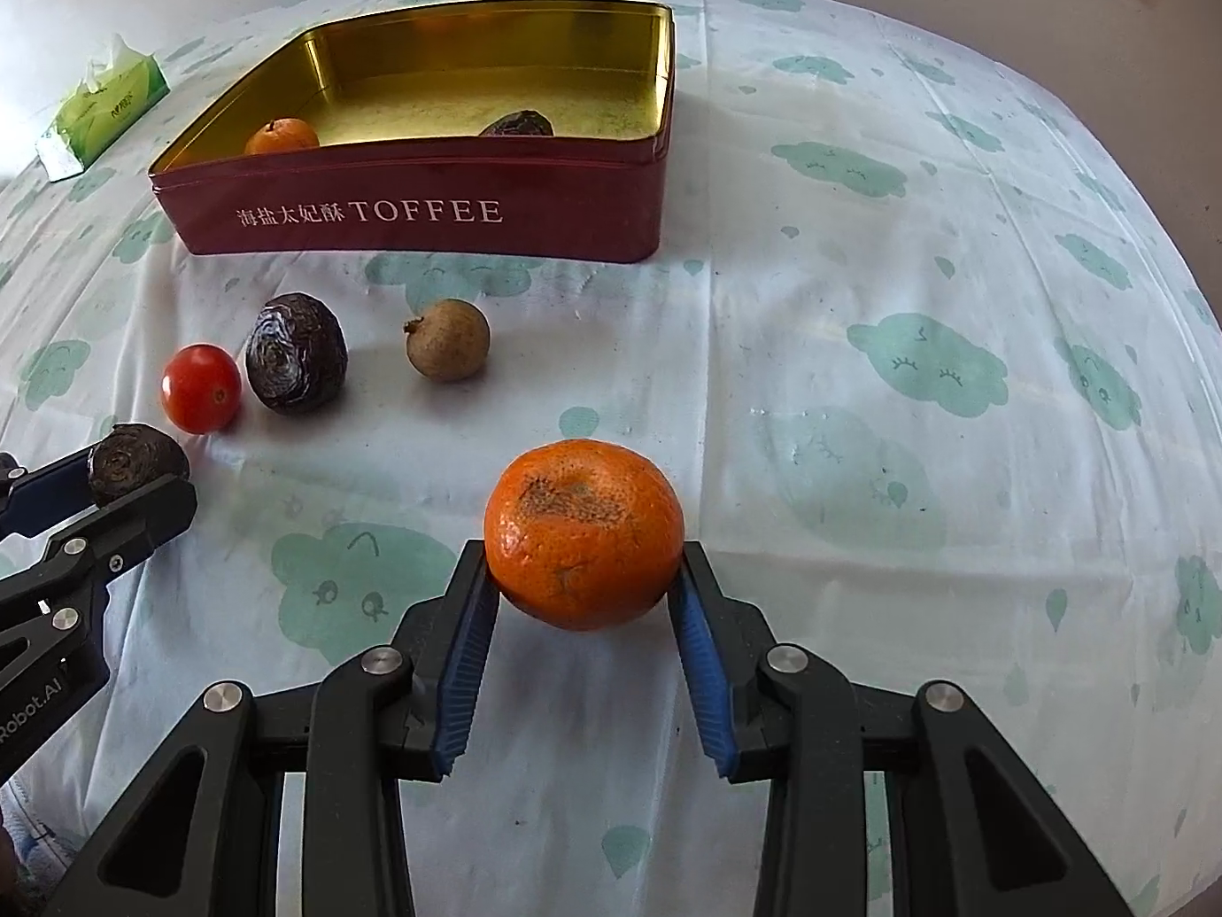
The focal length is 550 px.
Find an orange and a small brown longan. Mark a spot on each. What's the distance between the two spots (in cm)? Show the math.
Orange: at (582, 517), depth: about 10.0 cm
Small brown longan: at (449, 341), depth: about 15.4 cm
Offset in the image plane: about 5.6 cm
Depth offset = 15.4 - 10.0 = 5.4 cm
Distance = sqrt(offset in the image plane^2 + depth offset^2) = sqrt(5.6^2 + 5.4^2) = 7.8 cm
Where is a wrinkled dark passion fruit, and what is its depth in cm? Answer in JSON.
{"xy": [297, 357], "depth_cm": 14.9}
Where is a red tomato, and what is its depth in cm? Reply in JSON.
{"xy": [197, 381], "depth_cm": 14.6}
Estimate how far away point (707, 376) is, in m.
0.168
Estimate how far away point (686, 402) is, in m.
0.163
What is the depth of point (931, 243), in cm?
20.6
